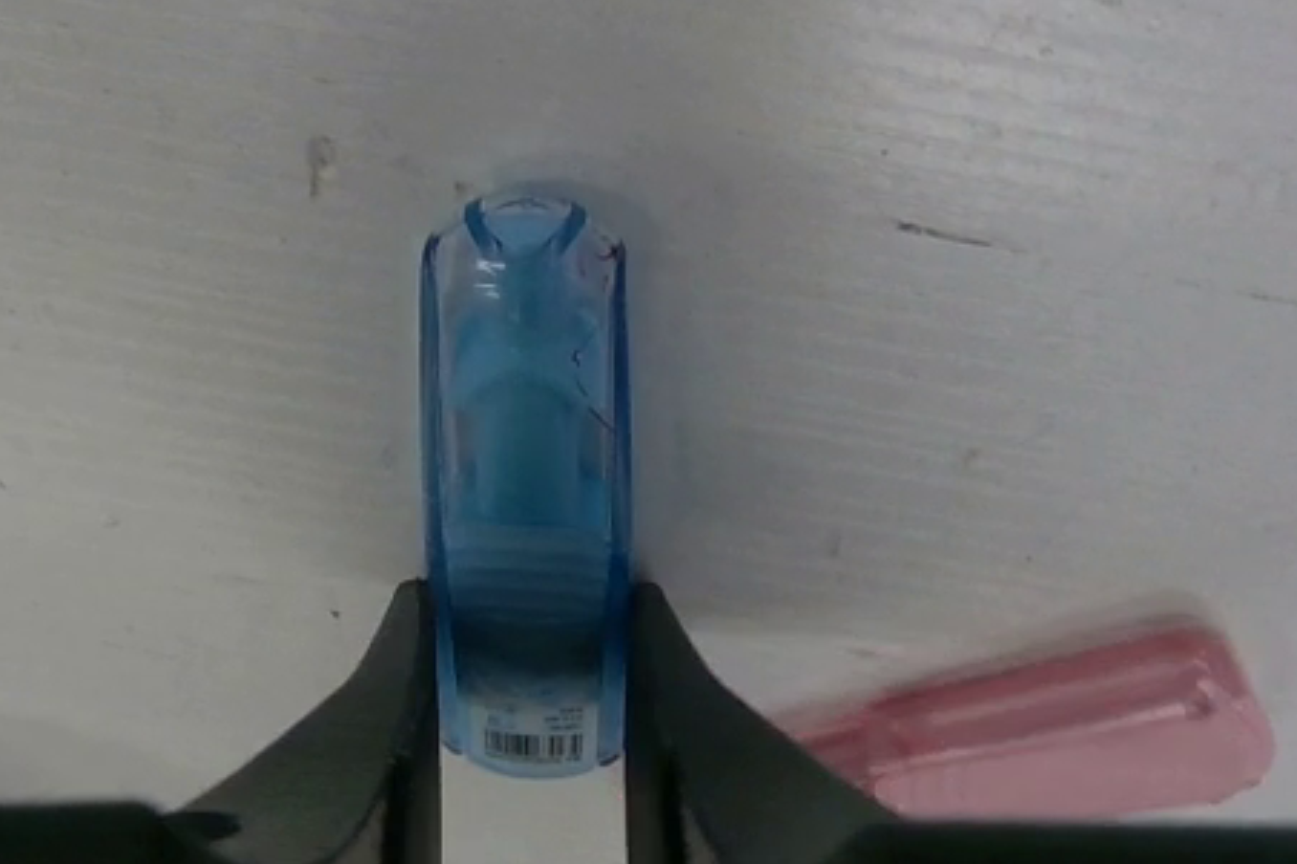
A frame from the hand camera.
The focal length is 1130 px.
Suppose a toss meant for the blue highlighter at [526, 432] hit the pink highlighter at [1126, 721] instead. Did it go wide to the right or left of the target, as seen by the camera?
right
To reach the pink highlighter at [1126, 721] starting at the blue highlighter at [526, 432], which would be the wrong way to move in the image, right or left?
left
